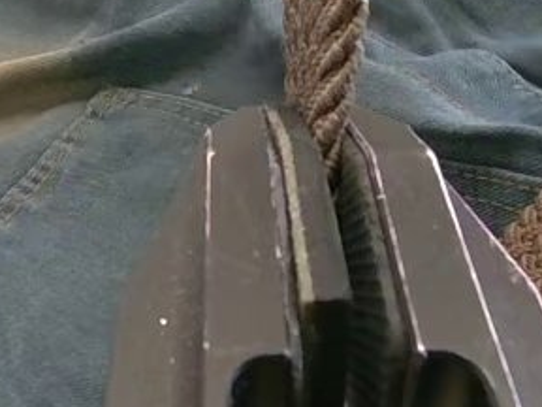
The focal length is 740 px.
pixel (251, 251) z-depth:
0.07 metres
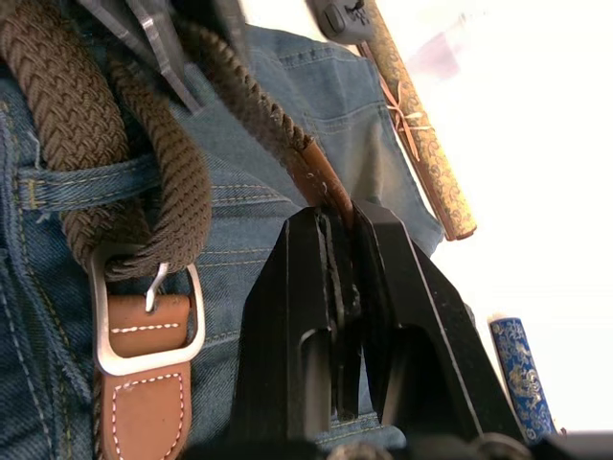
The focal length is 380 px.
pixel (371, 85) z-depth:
0.46 metres
